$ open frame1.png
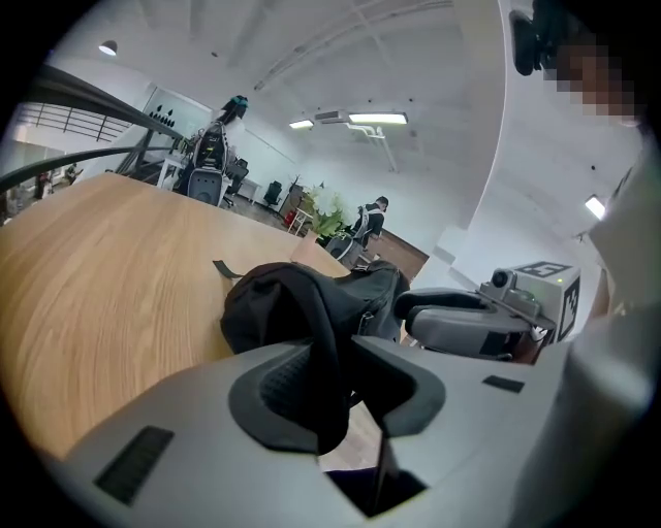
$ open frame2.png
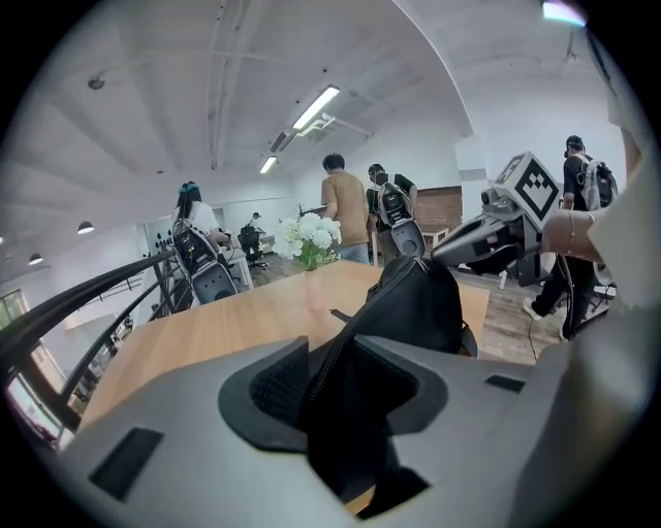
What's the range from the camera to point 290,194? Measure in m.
5.584 m
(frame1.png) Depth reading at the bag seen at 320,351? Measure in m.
0.096 m
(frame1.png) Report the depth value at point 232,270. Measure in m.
0.309 m
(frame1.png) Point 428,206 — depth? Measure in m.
2.799 m
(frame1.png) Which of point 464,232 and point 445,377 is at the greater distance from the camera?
point 464,232
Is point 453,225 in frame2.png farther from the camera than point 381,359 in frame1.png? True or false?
true
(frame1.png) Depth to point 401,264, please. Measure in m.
3.038 m
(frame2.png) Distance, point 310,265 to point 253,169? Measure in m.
6.284 m
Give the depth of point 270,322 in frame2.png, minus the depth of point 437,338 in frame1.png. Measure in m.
0.357 m
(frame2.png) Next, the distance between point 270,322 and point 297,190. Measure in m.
5.609 m
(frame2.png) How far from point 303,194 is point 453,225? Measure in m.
4.484 m
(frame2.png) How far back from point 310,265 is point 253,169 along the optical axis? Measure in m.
4.477 m
